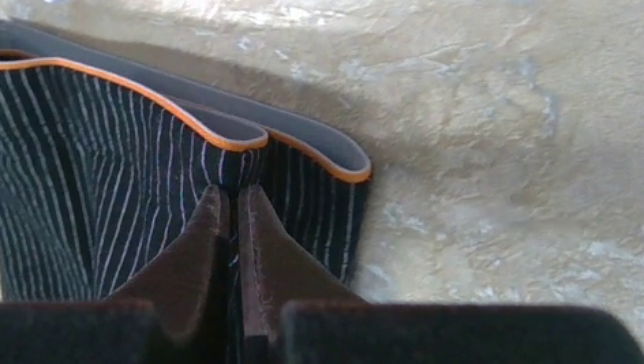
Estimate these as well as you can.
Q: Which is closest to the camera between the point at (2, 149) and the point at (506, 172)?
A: point at (506, 172)
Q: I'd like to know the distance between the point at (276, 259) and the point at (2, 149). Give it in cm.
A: 15.9
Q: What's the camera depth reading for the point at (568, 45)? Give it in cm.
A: 13.6
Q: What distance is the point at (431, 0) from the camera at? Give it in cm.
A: 14.4
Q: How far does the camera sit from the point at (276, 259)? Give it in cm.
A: 9.6
